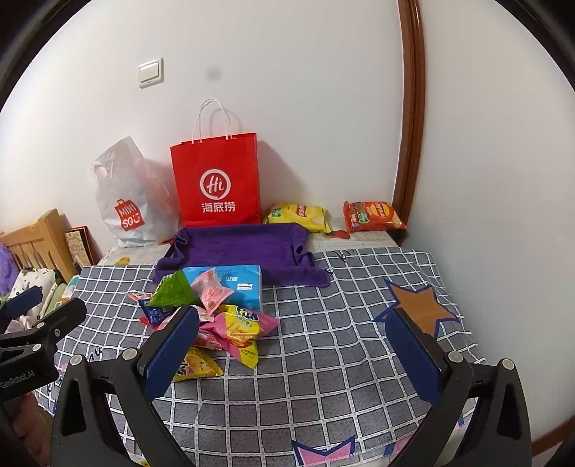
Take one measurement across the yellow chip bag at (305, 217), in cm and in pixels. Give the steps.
Real span ≈ 16.7 cm
Opposite edges: (269, 214), (326, 220)
Span in the image = √((326 - 269)² + (220 - 214)²) = 57 px
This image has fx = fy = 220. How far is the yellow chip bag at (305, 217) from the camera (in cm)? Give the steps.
Depth = focal length · real span / span in the image = 220 · 16.7 / 57 = 64.5 cm
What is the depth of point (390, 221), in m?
0.646
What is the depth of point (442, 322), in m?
0.327
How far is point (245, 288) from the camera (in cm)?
35.6
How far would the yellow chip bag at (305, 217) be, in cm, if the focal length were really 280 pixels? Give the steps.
Depth = focal length · real span / span in the image = 280 · 16.7 / 57 = 82.0 cm
